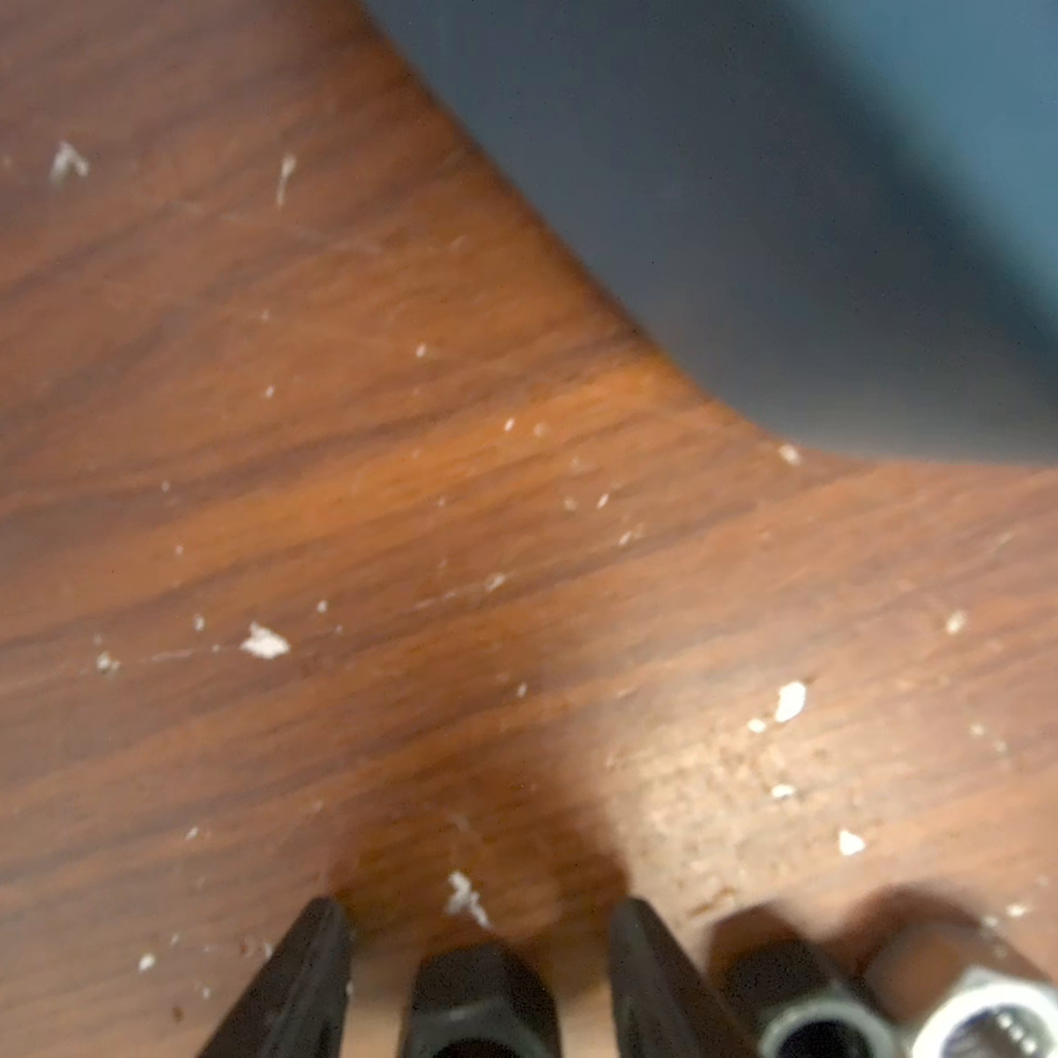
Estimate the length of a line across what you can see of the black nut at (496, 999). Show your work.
Physical size ≈ 2.3 cm
Edge pixels: (410, 999), (553, 999)
Size in pixels = 553 − 410 = 143 px
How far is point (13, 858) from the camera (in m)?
0.093
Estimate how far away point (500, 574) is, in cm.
8.7
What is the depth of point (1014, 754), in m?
0.091
